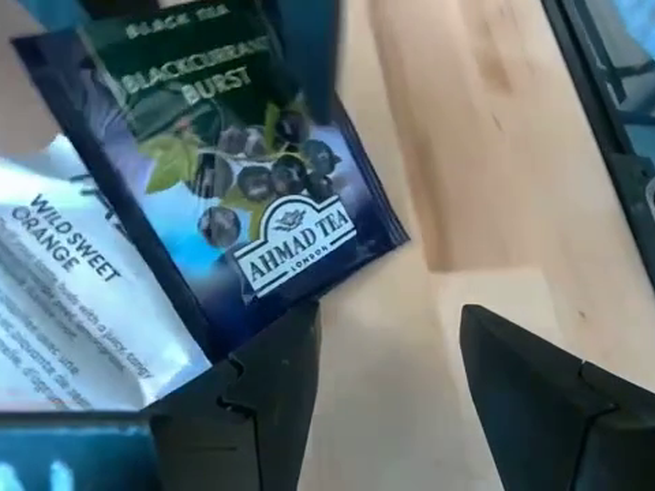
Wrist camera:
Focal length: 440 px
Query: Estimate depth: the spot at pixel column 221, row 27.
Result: 3.7 inches
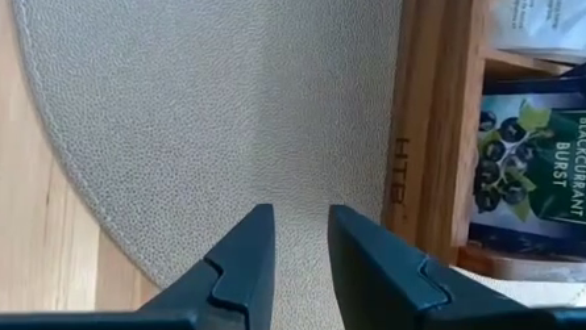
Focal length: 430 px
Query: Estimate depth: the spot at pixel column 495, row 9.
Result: 6.6 inches
